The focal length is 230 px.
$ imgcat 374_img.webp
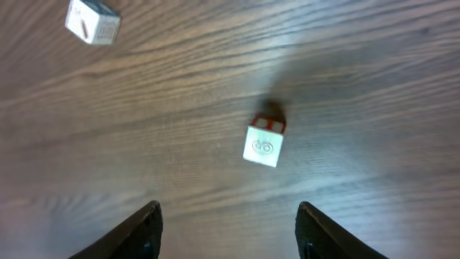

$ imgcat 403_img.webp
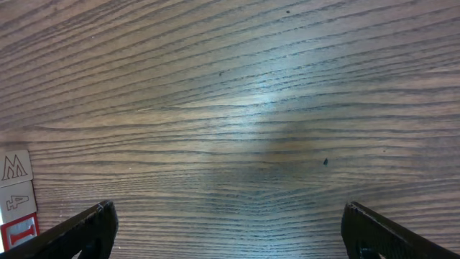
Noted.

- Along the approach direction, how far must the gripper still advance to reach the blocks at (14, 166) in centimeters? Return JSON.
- {"answer_cm": 10.5}
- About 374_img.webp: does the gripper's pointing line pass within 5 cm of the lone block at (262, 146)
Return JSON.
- {"answer": true}
